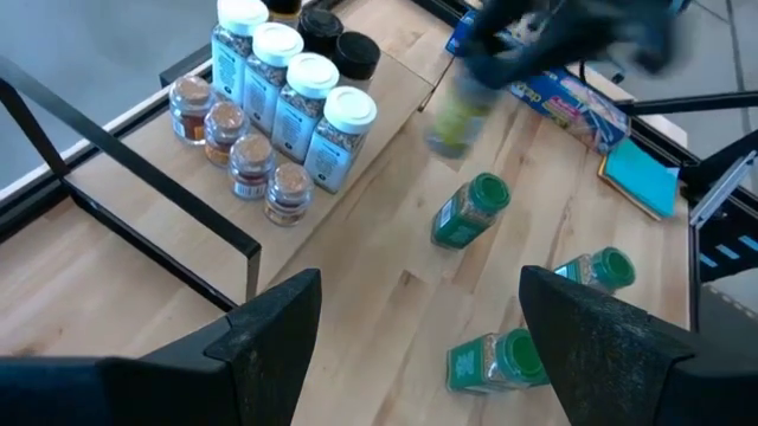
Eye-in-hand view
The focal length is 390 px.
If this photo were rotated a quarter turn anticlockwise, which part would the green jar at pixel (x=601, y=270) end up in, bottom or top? Top
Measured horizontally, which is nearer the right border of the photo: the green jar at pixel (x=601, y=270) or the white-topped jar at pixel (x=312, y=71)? The green jar
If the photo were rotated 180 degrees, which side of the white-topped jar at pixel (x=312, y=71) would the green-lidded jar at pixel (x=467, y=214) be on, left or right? Left
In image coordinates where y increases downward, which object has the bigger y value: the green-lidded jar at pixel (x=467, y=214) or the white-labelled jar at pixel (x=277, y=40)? The green-lidded jar
